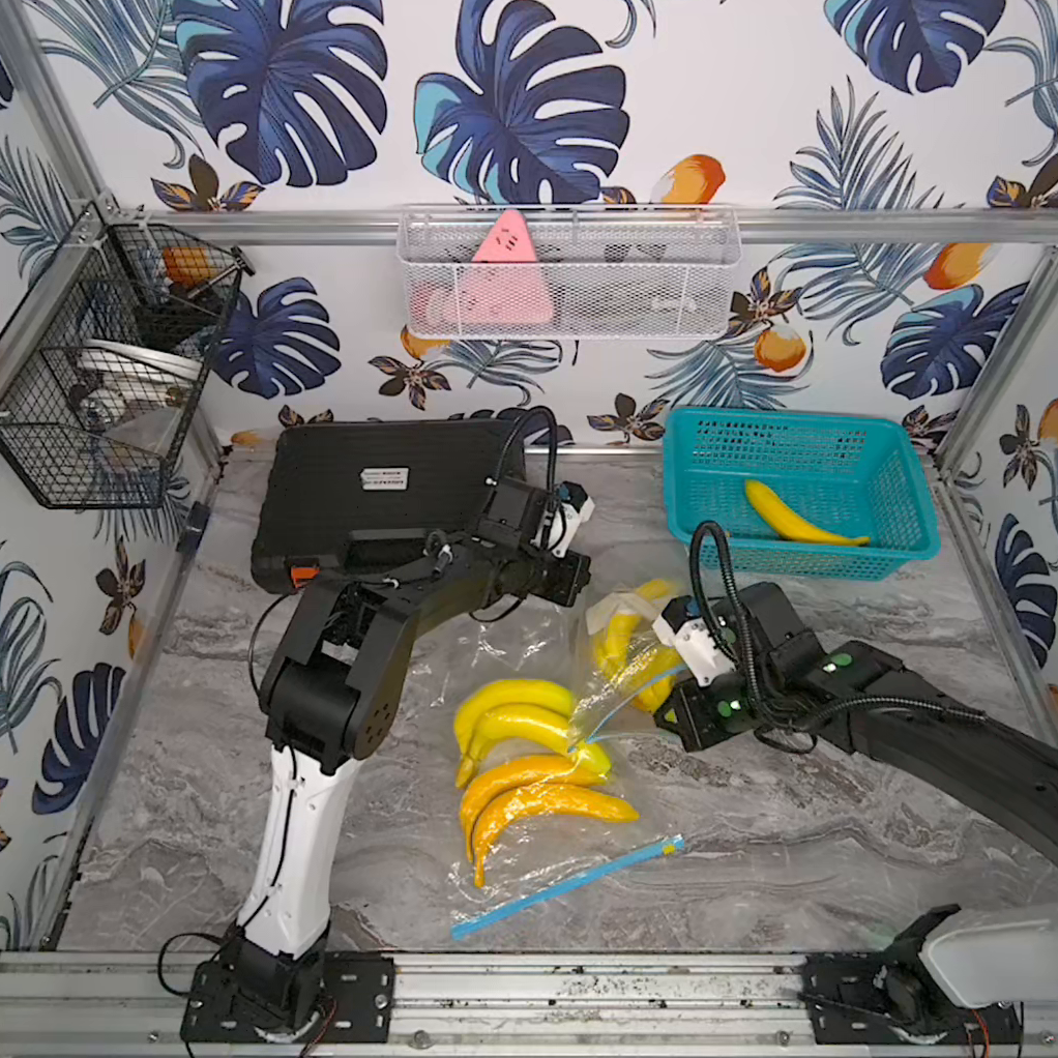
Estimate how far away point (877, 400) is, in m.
1.199
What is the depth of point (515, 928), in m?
0.810
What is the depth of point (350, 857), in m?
0.853
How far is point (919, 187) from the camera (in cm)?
93.3
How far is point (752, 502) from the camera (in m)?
1.163
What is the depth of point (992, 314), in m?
1.084
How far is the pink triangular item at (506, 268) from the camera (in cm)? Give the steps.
Actual size ≈ 13.6 cm
Edges: (506, 209), (506, 327)
Apparent size = 327 - 209 = 118 px
Focal length ≈ 770 px
Distance = focal length * actual size / apparent size = 770 * 13.6 / 118 = 88.7 cm
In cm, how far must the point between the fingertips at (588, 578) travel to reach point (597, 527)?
13.7
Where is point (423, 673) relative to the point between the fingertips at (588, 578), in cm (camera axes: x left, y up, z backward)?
20.7, -11.2, 8.8
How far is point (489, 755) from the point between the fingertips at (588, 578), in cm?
26.7
